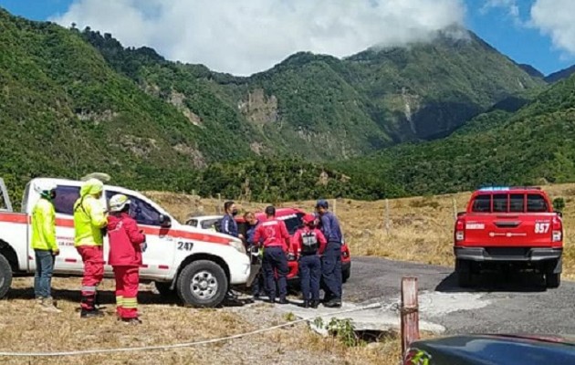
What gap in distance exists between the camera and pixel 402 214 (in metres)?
38.5

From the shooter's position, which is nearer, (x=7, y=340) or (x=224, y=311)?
(x=7, y=340)

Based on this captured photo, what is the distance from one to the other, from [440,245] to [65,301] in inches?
568

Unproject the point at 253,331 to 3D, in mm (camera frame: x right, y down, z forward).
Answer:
(-422, 1840, 9719)

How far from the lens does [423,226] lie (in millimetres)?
32844

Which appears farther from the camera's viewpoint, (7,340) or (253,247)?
(253,247)

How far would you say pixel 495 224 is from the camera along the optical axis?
13.3 meters

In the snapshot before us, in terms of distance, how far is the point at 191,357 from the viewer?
8227mm

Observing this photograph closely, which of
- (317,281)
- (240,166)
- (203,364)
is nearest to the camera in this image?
(203,364)

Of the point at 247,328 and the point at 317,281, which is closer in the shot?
the point at 247,328

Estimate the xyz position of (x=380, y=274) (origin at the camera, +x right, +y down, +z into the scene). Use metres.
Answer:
(1.97, 1.95, 16.78)

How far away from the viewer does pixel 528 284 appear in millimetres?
14617

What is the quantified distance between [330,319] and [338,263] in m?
1.83

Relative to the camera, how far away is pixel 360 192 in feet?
262

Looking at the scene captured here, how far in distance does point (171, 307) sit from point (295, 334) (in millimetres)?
2399

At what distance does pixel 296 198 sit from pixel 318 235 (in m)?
60.4

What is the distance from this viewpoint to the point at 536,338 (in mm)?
3695

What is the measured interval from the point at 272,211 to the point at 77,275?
3165mm

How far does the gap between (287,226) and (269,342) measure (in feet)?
17.1

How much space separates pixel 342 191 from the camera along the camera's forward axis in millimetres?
78562

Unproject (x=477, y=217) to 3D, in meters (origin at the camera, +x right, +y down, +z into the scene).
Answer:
(3.25, 0.60, 13.46)

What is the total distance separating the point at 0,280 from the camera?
421 inches

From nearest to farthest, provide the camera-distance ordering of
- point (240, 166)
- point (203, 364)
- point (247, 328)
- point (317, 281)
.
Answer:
1. point (203, 364)
2. point (247, 328)
3. point (317, 281)
4. point (240, 166)
